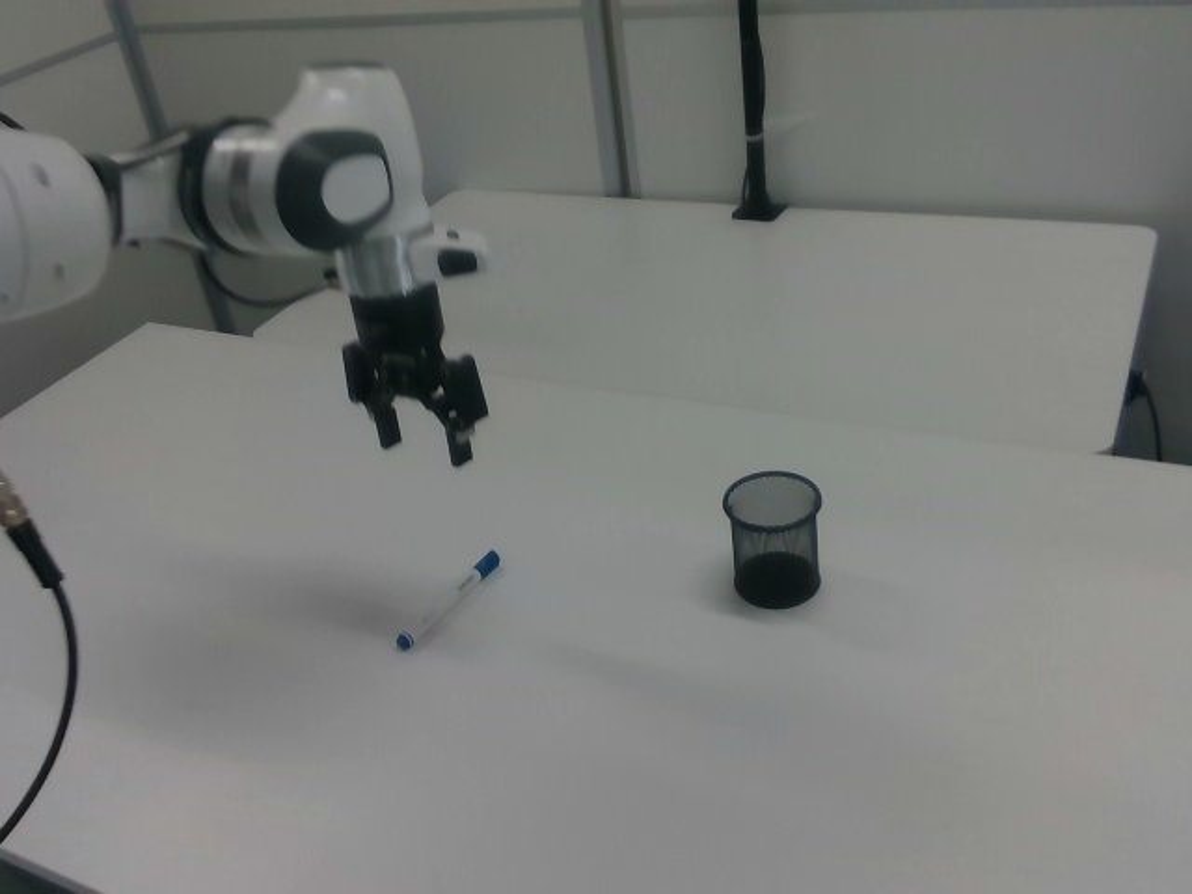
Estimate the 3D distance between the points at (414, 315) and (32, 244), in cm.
36.6
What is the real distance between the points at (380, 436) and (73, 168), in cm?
44.5
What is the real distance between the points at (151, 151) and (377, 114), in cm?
16.9
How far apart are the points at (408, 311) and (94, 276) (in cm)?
31.2
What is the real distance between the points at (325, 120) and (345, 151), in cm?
3.2
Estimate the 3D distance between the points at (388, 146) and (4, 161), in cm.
32.3
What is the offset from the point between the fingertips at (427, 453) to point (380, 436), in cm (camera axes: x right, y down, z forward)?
-4.5, -1.6, 1.3
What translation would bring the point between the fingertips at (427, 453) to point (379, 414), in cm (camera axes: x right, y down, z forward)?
-4.6, -3.6, 0.5
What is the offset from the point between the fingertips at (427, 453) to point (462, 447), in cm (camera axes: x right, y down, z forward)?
3.8, -0.5, -4.6
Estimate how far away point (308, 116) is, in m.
0.83
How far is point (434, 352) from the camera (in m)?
0.97
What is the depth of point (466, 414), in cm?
96.5
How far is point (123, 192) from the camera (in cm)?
80.5
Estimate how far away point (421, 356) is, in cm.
96.8
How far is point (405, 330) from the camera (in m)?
0.95
